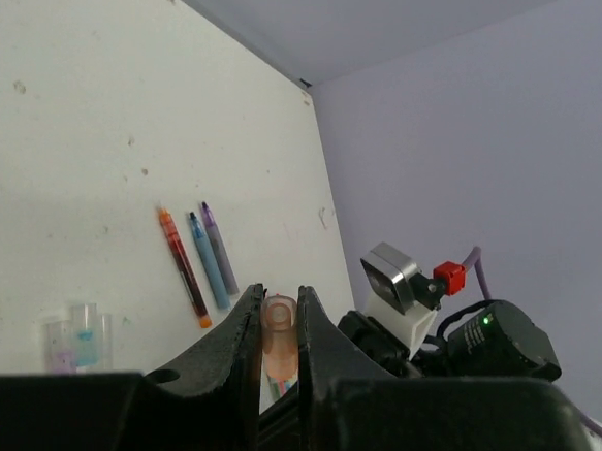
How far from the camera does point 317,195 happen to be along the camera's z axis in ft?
2.455

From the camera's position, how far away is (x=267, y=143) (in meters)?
0.587

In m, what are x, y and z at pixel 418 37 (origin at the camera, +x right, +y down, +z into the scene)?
(0.217, -0.347, 0.734)

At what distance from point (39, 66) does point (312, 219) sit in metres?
0.482

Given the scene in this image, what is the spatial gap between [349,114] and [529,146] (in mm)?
358

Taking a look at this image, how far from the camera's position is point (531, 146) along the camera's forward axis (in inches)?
29.05

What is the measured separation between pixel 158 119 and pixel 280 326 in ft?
1.009

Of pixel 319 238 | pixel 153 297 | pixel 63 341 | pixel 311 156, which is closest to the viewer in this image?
pixel 63 341

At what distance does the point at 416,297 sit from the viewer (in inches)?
11.16

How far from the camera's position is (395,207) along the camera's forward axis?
83.5 cm

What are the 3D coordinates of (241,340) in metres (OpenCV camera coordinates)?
(-0.014, 0.026, 0.093)

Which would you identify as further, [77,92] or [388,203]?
[388,203]

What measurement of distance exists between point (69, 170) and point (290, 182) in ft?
1.288

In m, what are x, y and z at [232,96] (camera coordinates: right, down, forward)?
(-0.087, -0.165, 0.516)

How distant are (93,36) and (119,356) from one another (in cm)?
24.7

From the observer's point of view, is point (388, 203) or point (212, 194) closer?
point (212, 194)

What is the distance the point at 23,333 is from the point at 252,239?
0.936 feet

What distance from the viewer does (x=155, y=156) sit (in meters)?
0.358

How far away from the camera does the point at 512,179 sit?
753 mm

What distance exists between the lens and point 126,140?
12.95 inches

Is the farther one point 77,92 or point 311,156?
point 311,156

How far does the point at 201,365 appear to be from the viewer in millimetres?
78

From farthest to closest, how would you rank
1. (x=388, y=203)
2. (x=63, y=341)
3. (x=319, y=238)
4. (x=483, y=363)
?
(x=388, y=203)
(x=319, y=238)
(x=483, y=363)
(x=63, y=341)
